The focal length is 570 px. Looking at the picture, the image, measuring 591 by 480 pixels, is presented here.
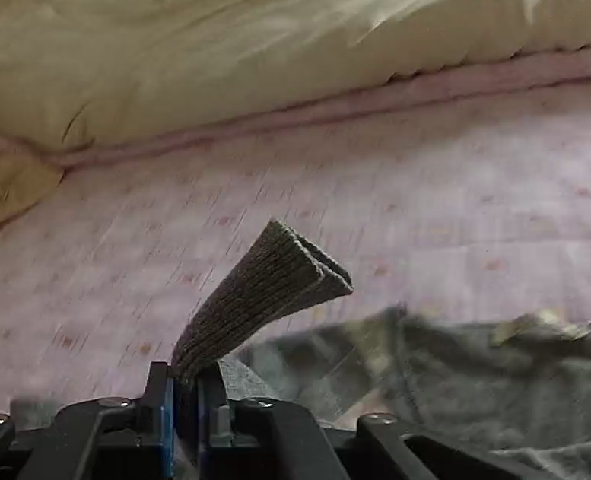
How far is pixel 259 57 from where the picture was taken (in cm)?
64.0

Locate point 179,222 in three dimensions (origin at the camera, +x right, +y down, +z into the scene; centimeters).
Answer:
(-11.2, -1.7, 54.2)

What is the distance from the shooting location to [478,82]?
58.2 centimetres

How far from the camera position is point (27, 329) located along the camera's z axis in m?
0.46

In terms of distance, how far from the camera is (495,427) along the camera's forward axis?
263 mm

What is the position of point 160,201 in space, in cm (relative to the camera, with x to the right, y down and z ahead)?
(-14.4, -4.2, 59.2)

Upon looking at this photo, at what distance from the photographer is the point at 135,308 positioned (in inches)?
17.37

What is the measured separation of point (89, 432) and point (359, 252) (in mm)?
352

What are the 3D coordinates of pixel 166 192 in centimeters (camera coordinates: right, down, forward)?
(-14.0, -5.3, 60.7)

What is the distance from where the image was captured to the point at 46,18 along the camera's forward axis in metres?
0.88

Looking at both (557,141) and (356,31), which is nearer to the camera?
(557,141)

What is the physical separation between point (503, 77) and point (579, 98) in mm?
91

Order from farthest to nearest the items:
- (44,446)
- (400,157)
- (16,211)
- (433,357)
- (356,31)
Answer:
(16,211)
(356,31)
(400,157)
(433,357)
(44,446)

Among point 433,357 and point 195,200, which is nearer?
point 433,357

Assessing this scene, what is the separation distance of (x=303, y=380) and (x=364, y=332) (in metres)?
0.05

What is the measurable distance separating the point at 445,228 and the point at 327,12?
1.211ft

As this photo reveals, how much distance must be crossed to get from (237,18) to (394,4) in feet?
0.83

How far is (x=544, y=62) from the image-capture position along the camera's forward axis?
1.821 ft

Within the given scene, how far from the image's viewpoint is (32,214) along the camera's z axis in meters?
0.68

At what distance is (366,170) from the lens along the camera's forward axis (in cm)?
52.5

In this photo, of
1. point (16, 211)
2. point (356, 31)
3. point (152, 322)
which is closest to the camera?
point (152, 322)

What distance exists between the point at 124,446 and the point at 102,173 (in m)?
0.68

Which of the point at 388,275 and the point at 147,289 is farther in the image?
the point at 147,289
